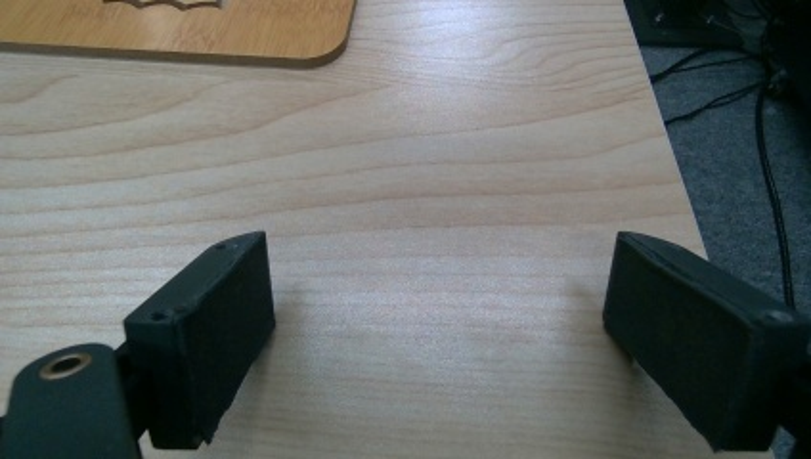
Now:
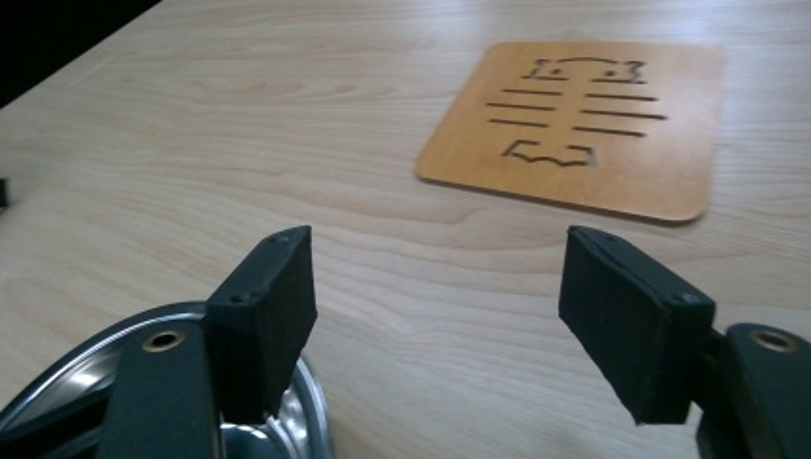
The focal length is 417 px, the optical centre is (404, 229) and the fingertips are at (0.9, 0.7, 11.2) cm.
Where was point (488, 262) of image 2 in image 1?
[68, 147]
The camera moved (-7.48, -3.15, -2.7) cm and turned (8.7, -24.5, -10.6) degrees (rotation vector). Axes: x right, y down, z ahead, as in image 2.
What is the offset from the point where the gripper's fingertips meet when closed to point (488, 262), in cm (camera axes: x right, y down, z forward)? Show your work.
Same point in image 1: (68, 147)
Lens distortion: small
Corrected for the turn = (68, 147) rotated by (-8.7, 24.5, 10.6) degrees = (311, 188)
Disparity in x = 311 - 488 = -177 px
Pixels from centre = 311 - 404 = -93 px
Depth = (focal length · move right - pixels from centre · move ahead) / disparity = (417 · (-7.48) - (-93) · (-2.7)) / (-177) = (-3119.16 - 251.1) / (-177) = -3370.26 / (-177) = 19.0 cm
Right of the camera = (x - centre x) · depth / focal length = (488 - 404) · 19.0 / 417 = 3.8 cm
Down from the camera = (y - centre y) · depth / focal length = (262 - 229) · 19.0 / 417 = 1.5 cm
Offset = (right, down, depth) - fingertips = (3.8, 1.5, 19.0) - (0.9, 0.7, 11.2) = (2.9, 0.8, 7.8) cm
If I closed now, would that point be between the fingertips? no
